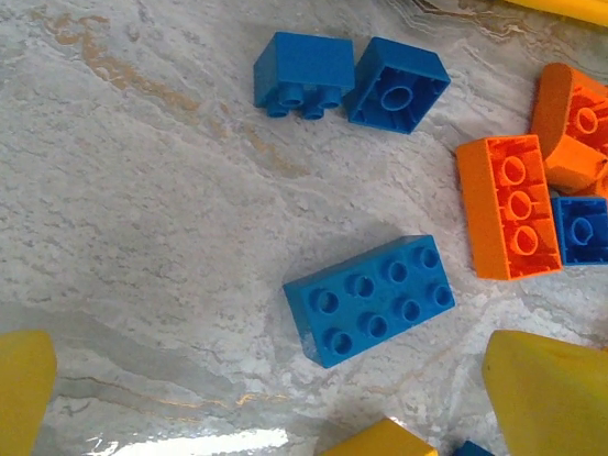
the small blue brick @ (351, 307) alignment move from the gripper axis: Right 32 mm, down 39 mm
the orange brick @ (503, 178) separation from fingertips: 153 mm
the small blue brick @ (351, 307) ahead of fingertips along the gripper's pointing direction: 62 mm
